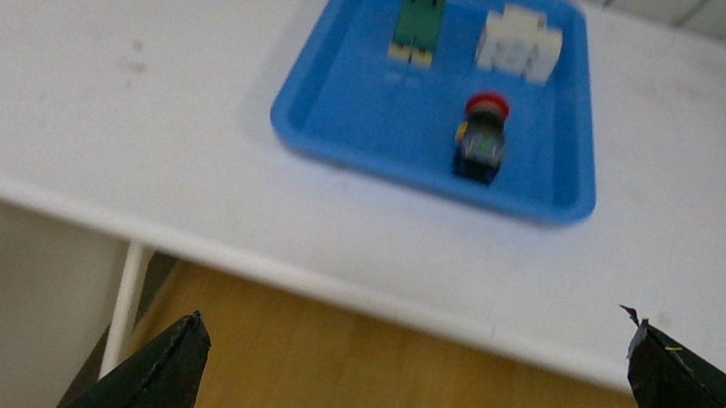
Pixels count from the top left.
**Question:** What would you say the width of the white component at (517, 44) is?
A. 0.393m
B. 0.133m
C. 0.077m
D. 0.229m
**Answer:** C.

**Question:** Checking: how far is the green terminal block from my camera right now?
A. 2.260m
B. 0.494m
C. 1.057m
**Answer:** B.

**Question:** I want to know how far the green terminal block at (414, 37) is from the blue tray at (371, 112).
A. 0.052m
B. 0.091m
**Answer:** B.

